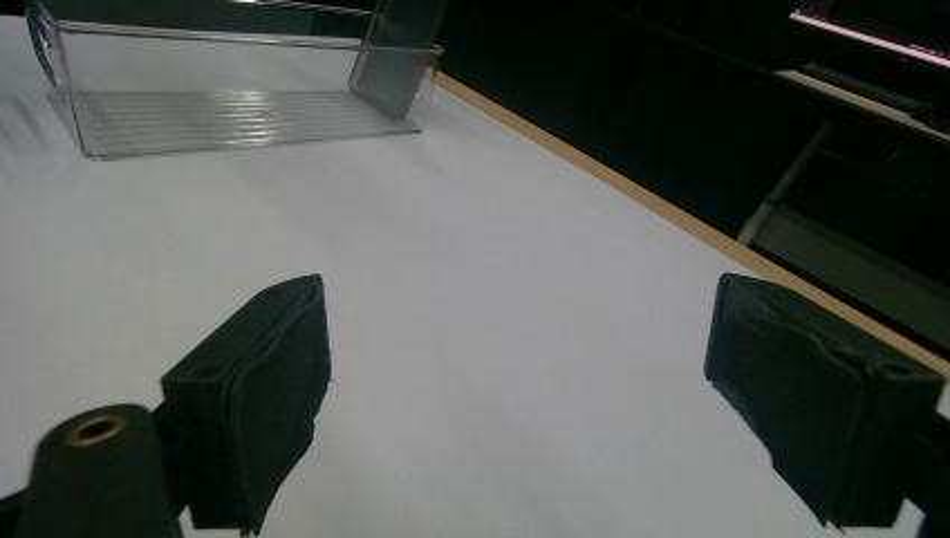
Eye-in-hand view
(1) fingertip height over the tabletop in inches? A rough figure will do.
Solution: 4 in.
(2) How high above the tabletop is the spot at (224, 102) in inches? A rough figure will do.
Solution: 1 in.
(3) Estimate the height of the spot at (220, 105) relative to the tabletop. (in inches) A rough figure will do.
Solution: 1 in.
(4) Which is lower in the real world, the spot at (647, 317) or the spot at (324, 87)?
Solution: The spot at (647, 317).
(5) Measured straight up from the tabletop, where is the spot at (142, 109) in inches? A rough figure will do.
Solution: 1 in.
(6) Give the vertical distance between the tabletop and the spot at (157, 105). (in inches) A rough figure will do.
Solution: 1 in.
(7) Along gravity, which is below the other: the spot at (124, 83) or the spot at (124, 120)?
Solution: The spot at (124, 120).
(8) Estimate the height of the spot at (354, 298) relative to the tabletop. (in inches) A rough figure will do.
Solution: 0 in.
